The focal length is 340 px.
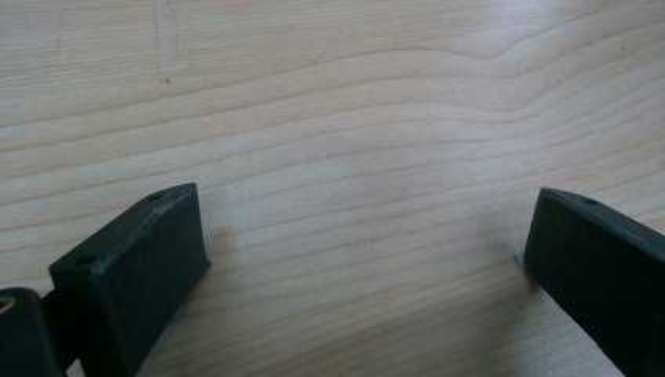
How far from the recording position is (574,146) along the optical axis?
113mm

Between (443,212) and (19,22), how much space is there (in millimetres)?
175

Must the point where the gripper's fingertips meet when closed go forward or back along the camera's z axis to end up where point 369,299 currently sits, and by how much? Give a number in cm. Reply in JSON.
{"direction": "back", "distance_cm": 2.1}

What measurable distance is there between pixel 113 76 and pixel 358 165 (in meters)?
0.10

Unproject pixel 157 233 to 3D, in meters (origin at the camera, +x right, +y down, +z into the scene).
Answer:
(-0.035, 0.009, 0.068)

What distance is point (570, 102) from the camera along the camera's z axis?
12.0 cm

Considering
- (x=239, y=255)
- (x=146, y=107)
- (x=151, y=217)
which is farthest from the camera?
(x=146, y=107)

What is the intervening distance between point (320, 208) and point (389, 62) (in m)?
0.06

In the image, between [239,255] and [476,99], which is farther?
[476,99]

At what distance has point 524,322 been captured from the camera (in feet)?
0.29

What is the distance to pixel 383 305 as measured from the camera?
0.09 meters

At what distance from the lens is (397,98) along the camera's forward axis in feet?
0.39

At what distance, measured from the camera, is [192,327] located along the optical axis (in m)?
0.09

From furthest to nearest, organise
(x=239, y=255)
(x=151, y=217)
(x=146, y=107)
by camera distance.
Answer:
(x=146, y=107), (x=239, y=255), (x=151, y=217)

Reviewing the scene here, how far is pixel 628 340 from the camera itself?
0.201ft

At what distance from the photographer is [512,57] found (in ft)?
0.42

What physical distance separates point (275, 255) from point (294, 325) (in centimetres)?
2.0

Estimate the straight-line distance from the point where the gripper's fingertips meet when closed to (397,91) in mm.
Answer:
44

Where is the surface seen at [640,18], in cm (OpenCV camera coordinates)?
(12.7, -7.0, 13.9)

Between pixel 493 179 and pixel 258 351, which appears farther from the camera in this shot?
pixel 493 179

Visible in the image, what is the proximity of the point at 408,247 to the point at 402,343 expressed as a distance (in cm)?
2.6

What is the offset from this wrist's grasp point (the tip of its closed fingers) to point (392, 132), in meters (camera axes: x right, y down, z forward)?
(0.010, -0.025, 0.001)

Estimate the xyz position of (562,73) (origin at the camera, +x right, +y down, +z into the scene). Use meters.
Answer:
(0.087, -0.043, 0.126)

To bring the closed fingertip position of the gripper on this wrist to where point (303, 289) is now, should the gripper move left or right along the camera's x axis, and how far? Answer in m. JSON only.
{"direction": "left", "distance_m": 0.018}

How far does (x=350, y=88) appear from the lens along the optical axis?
12.1cm

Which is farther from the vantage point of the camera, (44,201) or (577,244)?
(44,201)

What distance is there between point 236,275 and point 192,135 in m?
0.05
